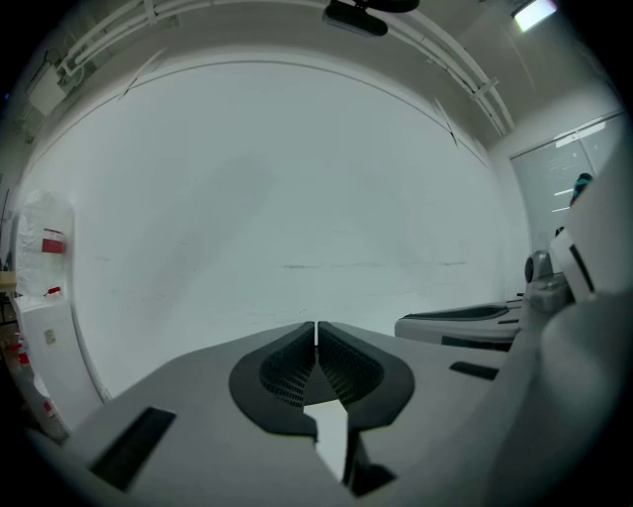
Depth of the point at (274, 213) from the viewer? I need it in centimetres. The depth is 40 cm.
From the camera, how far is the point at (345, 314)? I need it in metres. Roughly 0.43 m from the viewpoint.
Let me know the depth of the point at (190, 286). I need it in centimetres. Looks like 33 cm.
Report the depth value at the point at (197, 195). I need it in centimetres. The point at (197, 195) sits about 35 cm away.
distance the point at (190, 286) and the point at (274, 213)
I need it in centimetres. My estimate is 31 cm.
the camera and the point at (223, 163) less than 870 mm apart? Yes.
